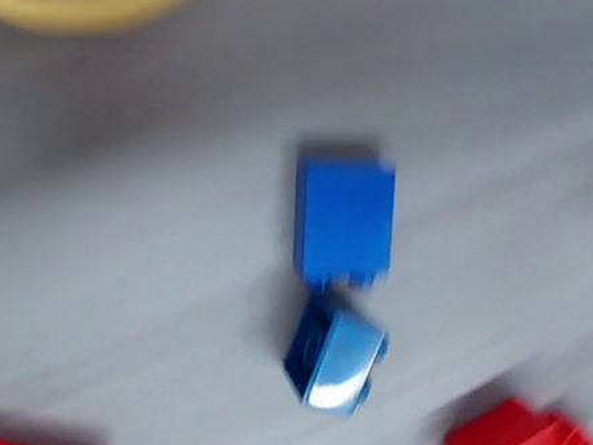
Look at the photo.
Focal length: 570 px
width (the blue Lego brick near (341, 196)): 0.032 meters
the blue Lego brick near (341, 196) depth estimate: 0.187 meters
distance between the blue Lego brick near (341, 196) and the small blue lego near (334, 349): 0.050 meters
